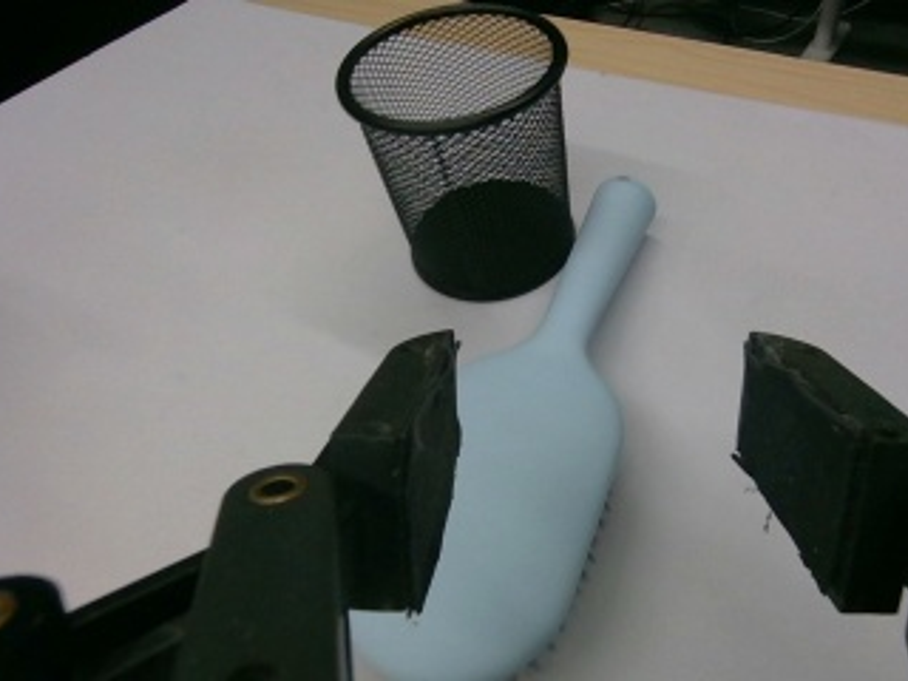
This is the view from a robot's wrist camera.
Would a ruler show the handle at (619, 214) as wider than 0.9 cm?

yes

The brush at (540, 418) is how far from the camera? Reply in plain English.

20.6 cm.

